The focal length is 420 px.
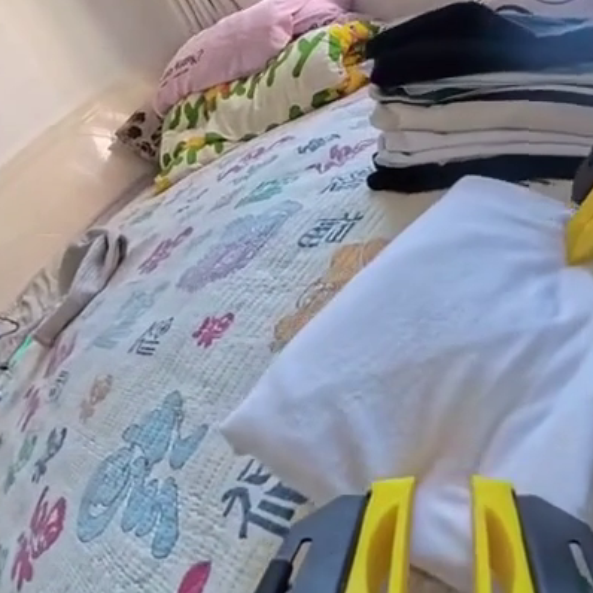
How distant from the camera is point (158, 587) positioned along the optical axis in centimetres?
26.6

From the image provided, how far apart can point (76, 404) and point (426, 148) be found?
24.12 inches

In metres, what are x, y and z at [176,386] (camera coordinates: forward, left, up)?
(0.476, 0.138, -0.092)

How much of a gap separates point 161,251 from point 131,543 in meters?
0.758

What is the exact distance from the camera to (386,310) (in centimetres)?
24.1

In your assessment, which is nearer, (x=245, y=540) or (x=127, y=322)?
(x=245, y=540)

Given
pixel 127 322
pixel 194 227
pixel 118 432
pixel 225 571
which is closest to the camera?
pixel 225 571

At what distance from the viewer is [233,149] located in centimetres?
177.5

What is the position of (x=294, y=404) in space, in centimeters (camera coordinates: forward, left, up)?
(21.8, 0.2, -5.5)

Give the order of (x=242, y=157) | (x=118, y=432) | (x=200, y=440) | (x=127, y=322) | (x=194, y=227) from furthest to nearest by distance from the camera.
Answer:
(x=242, y=157), (x=194, y=227), (x=127, y=322), (x=118, y=432), (x=200, y=440)

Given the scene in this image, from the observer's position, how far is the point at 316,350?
0.769 feet

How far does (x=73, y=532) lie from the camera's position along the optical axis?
1.298 feet

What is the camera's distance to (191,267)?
2.470 ft

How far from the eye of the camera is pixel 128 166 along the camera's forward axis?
2.565 meters

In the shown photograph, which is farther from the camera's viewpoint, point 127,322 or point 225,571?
point 127,322

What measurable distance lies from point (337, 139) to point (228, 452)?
0.802m

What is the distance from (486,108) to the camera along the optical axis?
1.523 ft

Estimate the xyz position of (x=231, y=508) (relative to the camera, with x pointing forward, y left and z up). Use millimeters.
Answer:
(288, 56, -150)

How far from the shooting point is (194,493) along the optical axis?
1.071 feet

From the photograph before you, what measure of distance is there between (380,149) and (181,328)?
0.354m

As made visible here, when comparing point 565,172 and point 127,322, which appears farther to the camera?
point 127,322

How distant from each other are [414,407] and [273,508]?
0.425 feet

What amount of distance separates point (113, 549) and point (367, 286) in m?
0.320
